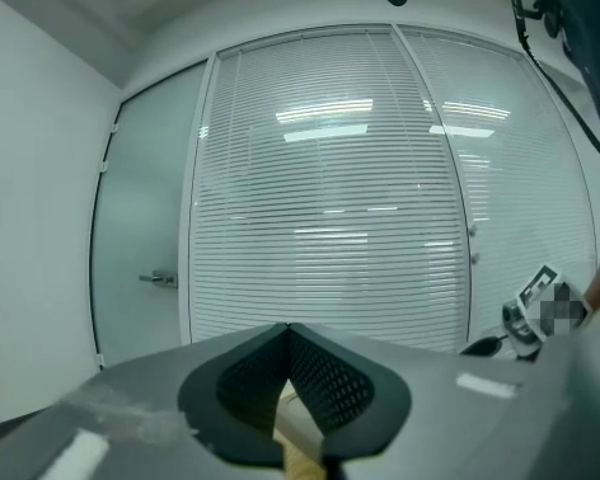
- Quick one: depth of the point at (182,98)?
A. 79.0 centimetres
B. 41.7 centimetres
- A
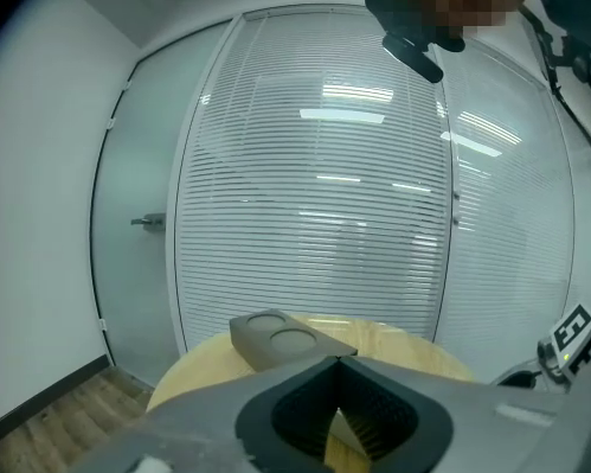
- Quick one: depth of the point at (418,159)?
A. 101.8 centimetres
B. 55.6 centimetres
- B
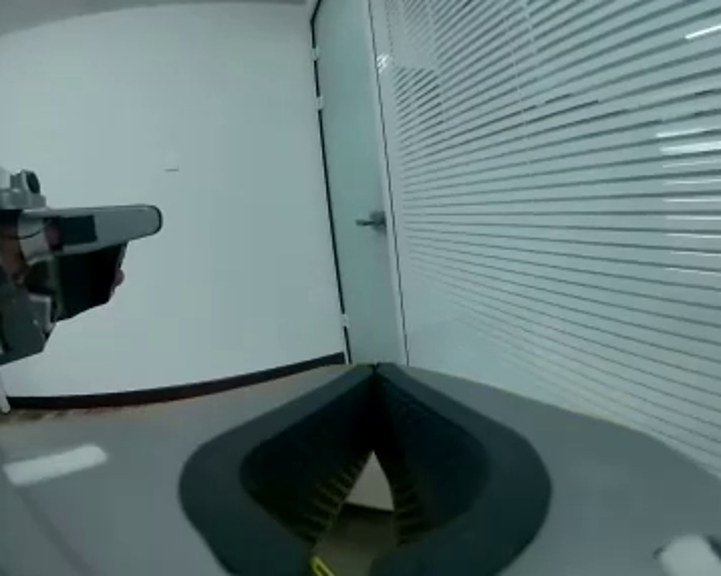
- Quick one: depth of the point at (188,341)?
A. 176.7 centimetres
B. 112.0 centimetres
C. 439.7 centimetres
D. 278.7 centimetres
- A
